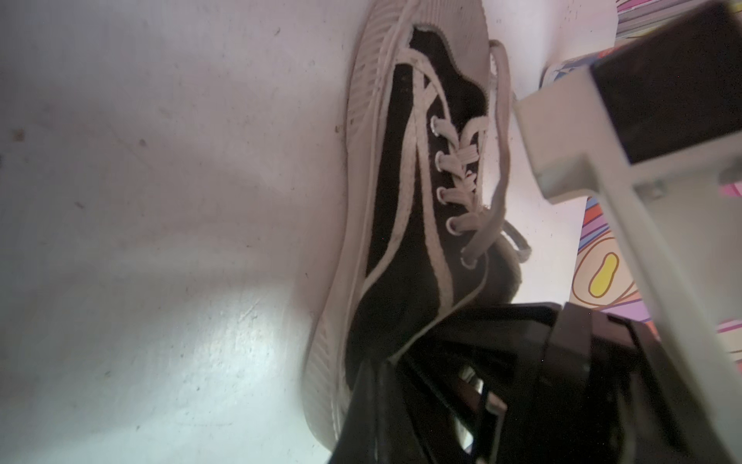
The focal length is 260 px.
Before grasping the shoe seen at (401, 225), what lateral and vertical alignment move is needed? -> Right by 1.3cm, then up by 3.8cm.
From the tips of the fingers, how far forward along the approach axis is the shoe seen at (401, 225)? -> 4.0cm.
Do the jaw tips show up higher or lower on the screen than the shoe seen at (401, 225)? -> Lower.
